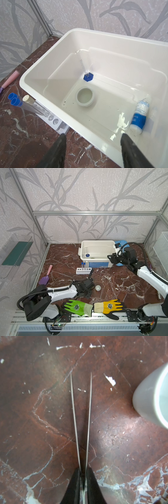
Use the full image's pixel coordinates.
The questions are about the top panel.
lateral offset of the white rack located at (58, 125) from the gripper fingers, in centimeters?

Left: 9.7cm

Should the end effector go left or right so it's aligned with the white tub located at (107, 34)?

Right

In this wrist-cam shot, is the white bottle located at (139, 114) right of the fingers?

Yep

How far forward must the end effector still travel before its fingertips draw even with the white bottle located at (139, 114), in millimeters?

148mm

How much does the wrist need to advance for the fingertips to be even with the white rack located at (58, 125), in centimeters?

14.7cm

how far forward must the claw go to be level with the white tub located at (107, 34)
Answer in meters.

0.237m

